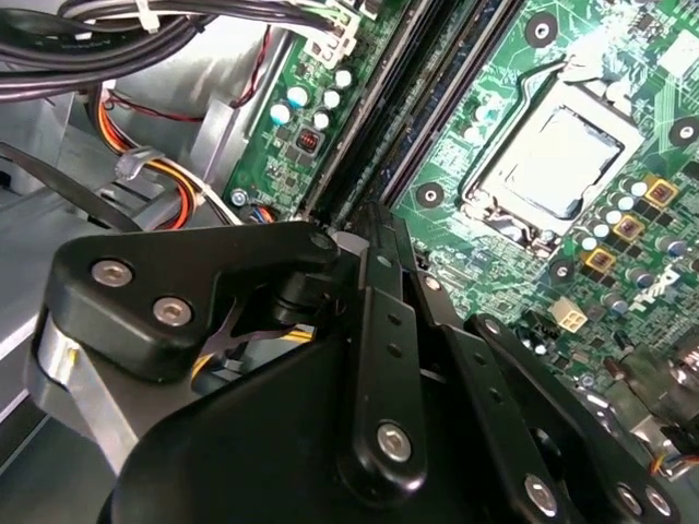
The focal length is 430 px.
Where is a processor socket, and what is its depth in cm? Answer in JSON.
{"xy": [571, 142], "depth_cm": 17.5}
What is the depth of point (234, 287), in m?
0.097
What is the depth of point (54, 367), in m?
0.077
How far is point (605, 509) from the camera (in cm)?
7.8
